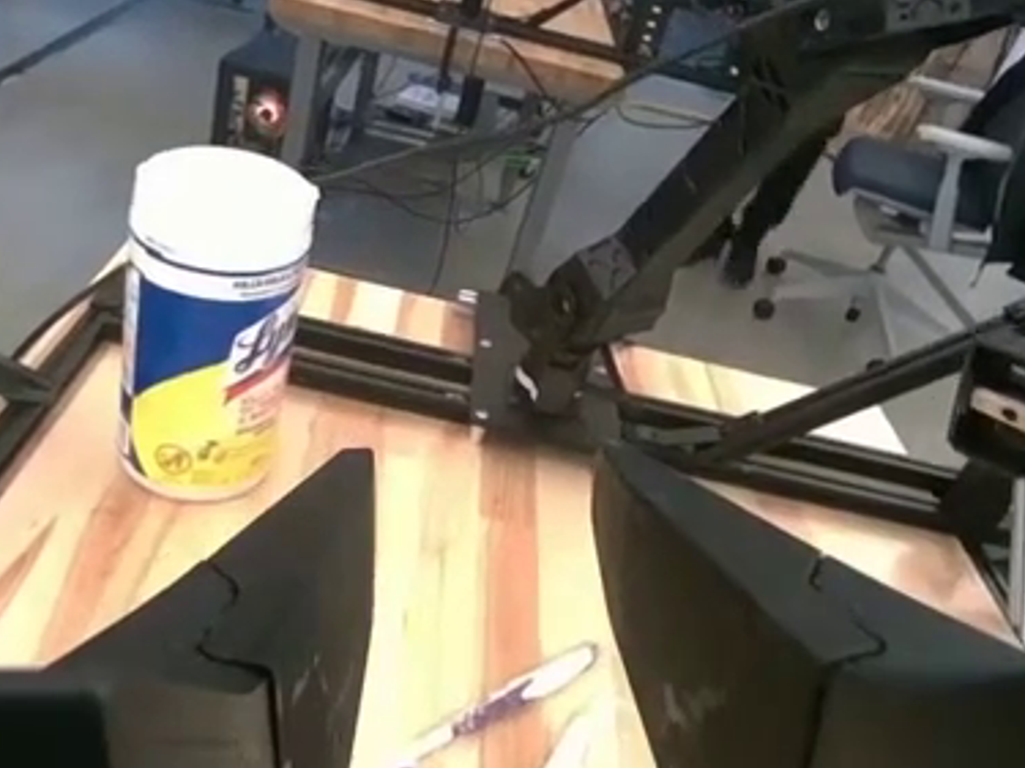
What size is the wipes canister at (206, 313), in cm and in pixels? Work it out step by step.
Actual size ≈ 23.0 cm
Edges: (178, 498), (233, 147)
Size in pixels = sqrt((233 - 178)^2 + (498 - 147)^2) = 355 px
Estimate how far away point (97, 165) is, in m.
2.855
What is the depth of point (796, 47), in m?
0.481
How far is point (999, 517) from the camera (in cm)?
70.5
